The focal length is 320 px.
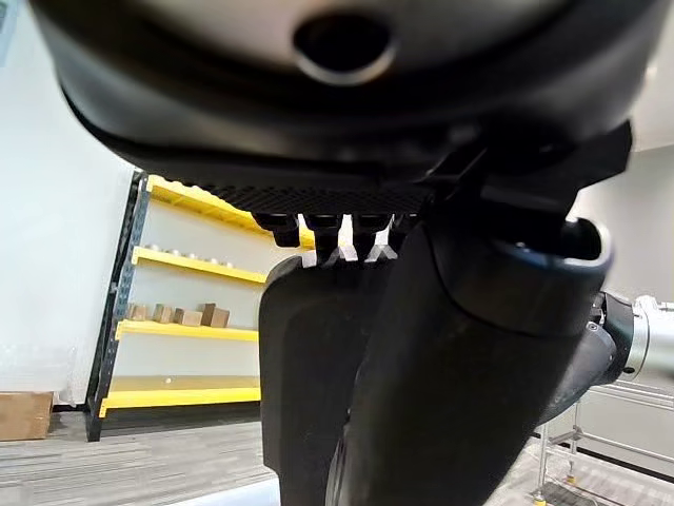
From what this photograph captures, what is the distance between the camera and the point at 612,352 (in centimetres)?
20.9

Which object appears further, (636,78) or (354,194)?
(354,194)

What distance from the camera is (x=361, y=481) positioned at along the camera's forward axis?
0.09 meters

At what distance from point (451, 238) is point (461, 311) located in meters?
0.01

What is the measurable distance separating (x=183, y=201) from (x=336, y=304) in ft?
6.98

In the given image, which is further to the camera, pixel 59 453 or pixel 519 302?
pixel 59 453

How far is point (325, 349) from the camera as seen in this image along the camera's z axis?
0.12m

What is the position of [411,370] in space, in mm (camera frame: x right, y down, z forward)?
(14, 22, 71)

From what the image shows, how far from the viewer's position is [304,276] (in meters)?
0.13

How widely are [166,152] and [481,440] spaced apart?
87 millimetres

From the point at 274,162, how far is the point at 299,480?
0.14 meters

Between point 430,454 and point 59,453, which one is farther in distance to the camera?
point 59,453

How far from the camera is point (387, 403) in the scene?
0.08 meters

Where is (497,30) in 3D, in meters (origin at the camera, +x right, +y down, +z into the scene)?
(0.020, -0.033, 0.044)

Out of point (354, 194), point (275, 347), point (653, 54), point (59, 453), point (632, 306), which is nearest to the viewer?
point (653, 54)

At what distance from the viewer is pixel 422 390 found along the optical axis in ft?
0.23

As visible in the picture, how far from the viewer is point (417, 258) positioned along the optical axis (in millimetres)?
69

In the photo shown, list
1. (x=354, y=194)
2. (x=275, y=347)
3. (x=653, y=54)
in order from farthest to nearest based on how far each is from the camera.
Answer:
(x=275, y=347)
(x=354, y=194)
(x=653, y=54)

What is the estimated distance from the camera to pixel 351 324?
0.396 ft

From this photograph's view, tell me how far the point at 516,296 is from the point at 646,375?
0.24 meters

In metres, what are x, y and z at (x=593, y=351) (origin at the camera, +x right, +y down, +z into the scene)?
(0.148, 0.049, 0.195)

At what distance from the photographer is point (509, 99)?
0.05 m
